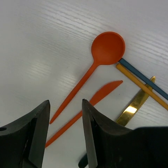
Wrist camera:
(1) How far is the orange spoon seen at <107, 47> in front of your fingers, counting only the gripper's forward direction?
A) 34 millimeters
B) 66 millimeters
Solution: B) 66 millimeters
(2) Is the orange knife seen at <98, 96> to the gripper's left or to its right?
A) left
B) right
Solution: B) right
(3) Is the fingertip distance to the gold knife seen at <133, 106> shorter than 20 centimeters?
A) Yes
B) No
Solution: A) Yes
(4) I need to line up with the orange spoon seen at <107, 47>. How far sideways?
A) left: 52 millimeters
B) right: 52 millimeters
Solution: B) right: 52 millimeters
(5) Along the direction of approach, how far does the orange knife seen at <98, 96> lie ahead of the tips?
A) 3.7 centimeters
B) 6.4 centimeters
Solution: A) 3.7 centimeters
